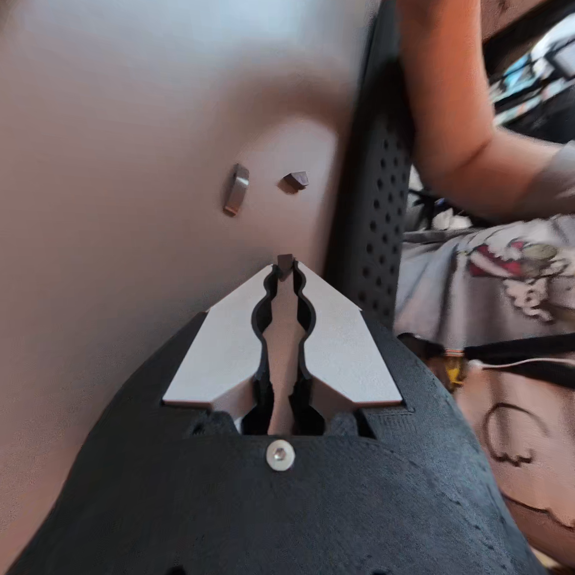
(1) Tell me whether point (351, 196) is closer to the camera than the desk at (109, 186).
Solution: nope
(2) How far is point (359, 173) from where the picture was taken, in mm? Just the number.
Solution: 207
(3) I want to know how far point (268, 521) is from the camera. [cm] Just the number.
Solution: 4.2
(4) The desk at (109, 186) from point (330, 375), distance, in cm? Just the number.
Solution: 11.9
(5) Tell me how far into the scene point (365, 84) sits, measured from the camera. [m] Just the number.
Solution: 0.236
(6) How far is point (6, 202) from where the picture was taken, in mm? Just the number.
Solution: 86
